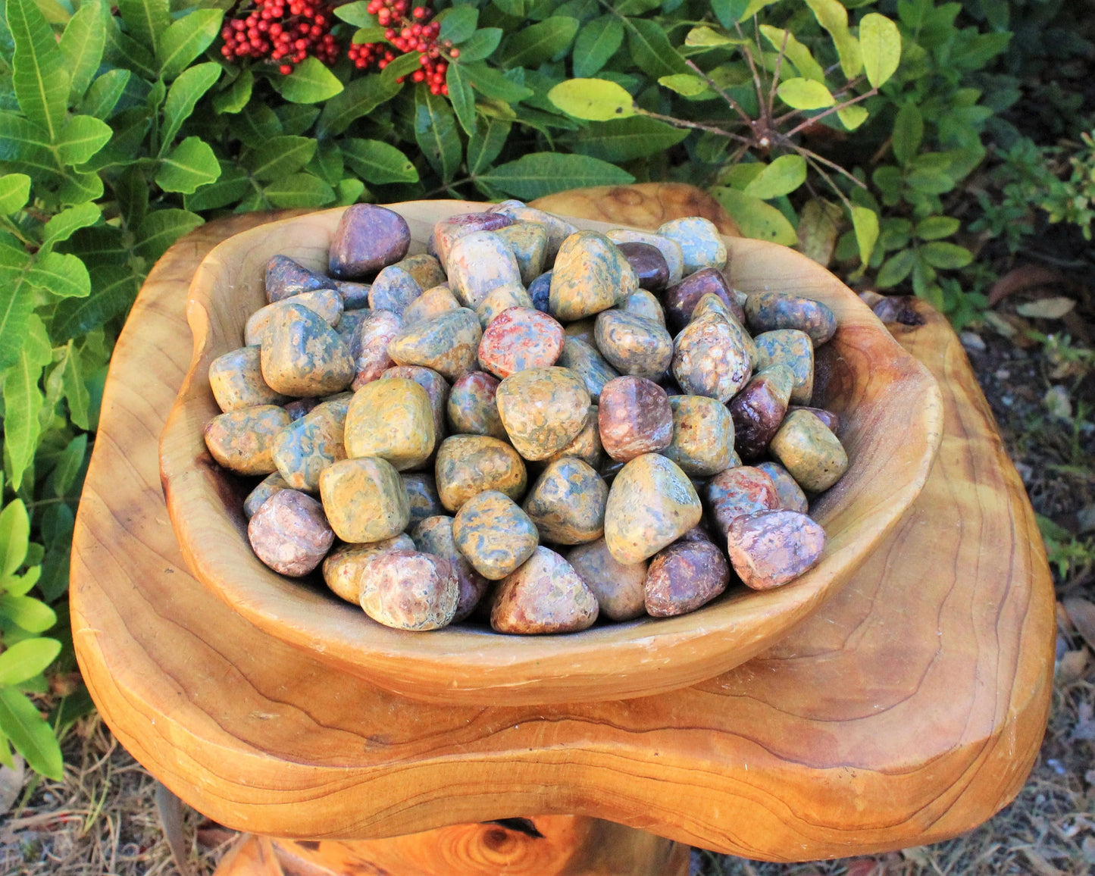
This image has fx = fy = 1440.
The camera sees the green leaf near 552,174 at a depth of 54.7 centimetres.
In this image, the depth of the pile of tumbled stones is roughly 38.9 centimetres.
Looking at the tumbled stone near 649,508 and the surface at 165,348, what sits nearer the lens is the tumbled stone near 649,508.
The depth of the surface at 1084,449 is 67.8 centimetres.
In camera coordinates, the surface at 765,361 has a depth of 44.0 centimetres.
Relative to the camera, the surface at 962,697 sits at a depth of 40.9 centimetres.
